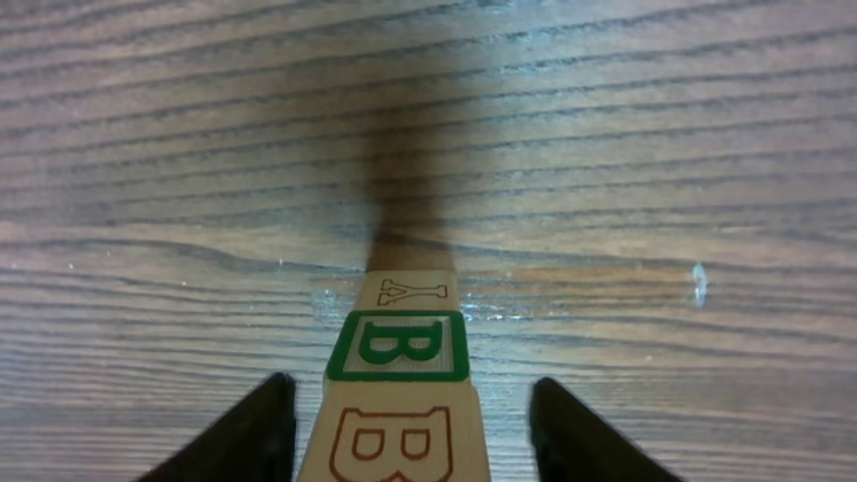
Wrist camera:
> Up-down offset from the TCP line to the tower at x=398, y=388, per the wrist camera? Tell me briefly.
The tower at x=398, y=388 is 1.3 cm up.
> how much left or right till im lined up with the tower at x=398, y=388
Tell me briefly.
Approximately 0.5 cm to the left.
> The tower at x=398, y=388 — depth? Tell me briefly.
About 8.0 cm.
